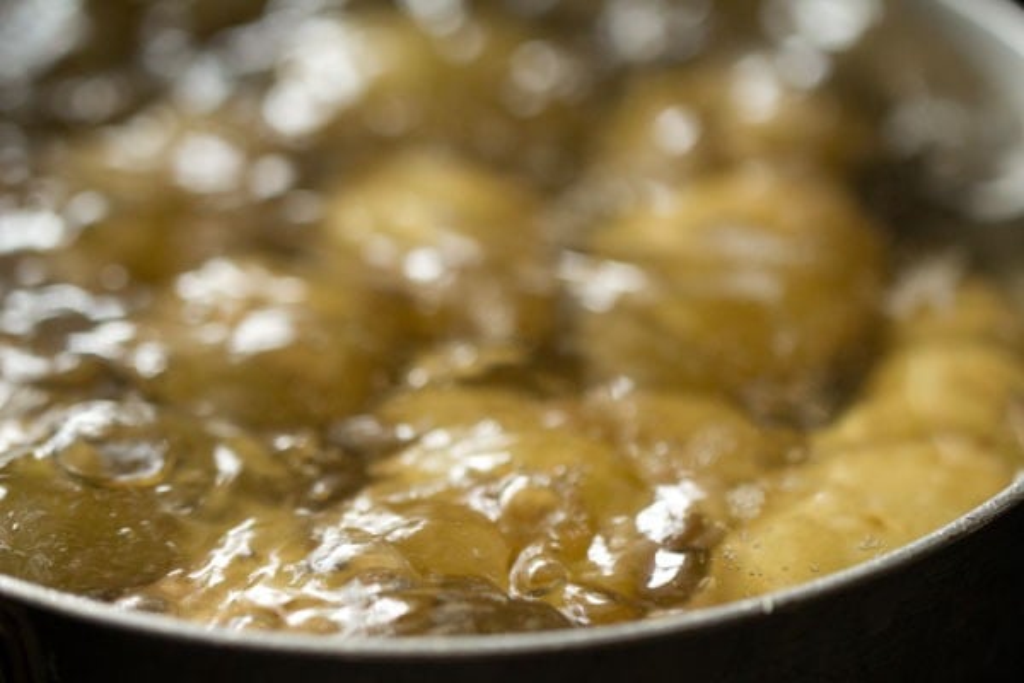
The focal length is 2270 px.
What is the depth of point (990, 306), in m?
0.442
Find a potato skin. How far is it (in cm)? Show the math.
Location: (736, 291)
Edges: (579, 315), (883, 270)
Span in the image = sqrt((883 - 579)^2 + (315 - 270)^2) = 307 px
Physical span ≈ 5.9 cm
Distance = focal length * physical span / span in the image = 2270 * 5.9 / 307 = 43.6 cm
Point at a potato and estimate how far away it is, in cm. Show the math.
Location: (548, 499)
Edges: (381, 410), (698, 581)
Span in the image = sqrt((698 - 381)^2 + (581 - 410)^2) = 360 px
Physical span ≈ 5.8 cm
Distance = focal length * physical span / span in the image = 2270 * 5.8 / 360 = 36.6 cm
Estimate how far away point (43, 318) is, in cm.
41.4
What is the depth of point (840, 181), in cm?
47.9
